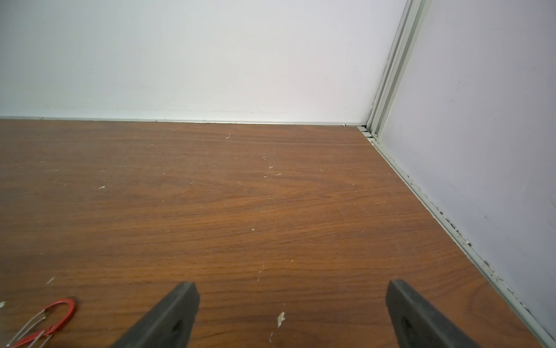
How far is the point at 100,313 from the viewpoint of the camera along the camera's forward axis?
16.4 cm

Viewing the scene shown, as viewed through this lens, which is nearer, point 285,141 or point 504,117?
point 504,117

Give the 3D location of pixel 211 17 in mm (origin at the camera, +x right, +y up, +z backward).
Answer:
(-137, 266, -351)

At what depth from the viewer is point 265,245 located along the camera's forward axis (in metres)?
0.22

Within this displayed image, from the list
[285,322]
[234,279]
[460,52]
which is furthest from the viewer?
[460,52]

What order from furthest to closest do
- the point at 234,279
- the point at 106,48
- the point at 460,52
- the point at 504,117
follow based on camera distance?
the point at 106,48
the point at 460,52
the point at 504,117
the point at 234,279

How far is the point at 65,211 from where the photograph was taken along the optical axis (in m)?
0.25

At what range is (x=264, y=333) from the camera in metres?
0.16

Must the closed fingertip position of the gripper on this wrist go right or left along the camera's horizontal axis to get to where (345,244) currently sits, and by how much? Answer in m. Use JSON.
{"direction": "right", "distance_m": 0.066}

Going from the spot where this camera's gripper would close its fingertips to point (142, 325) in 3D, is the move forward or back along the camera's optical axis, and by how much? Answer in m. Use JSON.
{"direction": "back", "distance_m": 0.026}

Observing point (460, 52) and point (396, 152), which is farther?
point (396, 152)

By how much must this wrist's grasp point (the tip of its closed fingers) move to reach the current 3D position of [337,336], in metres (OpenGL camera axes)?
(0.040, -0.071, -0.062)

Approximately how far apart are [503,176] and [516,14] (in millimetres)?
186

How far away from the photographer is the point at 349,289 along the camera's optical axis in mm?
186

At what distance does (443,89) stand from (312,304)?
14.75 inches

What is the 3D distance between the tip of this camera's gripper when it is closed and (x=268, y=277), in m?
0.11

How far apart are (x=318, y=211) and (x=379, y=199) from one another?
0.334 feet

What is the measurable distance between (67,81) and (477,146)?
0.71 metres

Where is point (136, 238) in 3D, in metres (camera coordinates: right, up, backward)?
(-0.172, -0.067, -0.220)

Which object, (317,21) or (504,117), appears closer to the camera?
(504,117)

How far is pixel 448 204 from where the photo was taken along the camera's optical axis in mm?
318

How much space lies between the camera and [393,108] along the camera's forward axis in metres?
0.44

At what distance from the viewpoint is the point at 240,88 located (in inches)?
16.50

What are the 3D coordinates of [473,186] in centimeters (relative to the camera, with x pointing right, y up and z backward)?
(27.3, -1.6, -28.6)

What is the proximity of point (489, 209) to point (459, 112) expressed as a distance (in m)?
0.14

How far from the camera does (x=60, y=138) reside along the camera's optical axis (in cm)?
37.0

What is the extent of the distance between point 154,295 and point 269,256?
4.25 inches
